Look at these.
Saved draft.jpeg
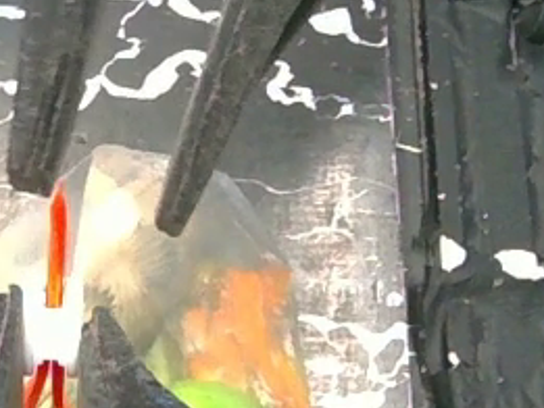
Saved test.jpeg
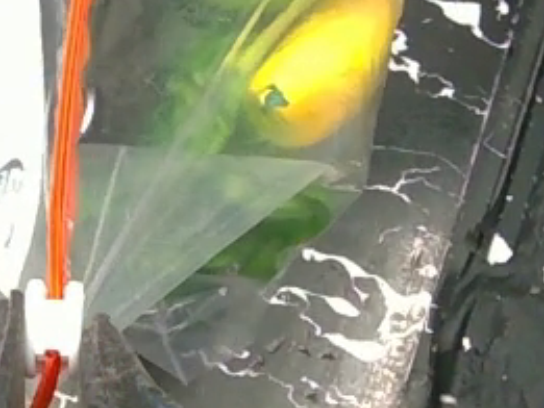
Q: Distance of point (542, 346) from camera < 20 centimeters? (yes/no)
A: No.
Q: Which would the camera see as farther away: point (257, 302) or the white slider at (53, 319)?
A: Point (257, 302).
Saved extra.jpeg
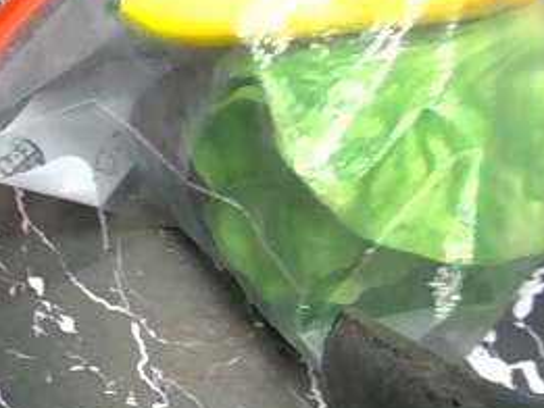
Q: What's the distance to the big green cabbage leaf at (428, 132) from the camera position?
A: 28.7 centimeters.
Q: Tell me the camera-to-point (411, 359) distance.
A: 12.2 centimeters.
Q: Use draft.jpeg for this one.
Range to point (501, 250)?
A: 42.3 centimeters.
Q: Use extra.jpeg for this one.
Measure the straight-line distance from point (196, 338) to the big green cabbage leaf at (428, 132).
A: 14.2 centimeters.
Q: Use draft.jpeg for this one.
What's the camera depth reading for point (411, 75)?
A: 44.4 centimeters.
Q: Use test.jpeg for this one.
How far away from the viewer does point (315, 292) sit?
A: 40.9 centimeters.
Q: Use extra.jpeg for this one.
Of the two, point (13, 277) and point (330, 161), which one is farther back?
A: Point (13, 277).
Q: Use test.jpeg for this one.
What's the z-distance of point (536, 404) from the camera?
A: 40.9 centimeters.
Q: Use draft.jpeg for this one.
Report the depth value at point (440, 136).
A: 43.6 centimeters.
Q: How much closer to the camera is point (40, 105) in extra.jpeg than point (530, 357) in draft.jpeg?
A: 7.8 centimeters.
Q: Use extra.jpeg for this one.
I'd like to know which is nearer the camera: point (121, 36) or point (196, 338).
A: Point (121, 36).
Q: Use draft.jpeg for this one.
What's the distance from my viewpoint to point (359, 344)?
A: 39.8 centimeters.
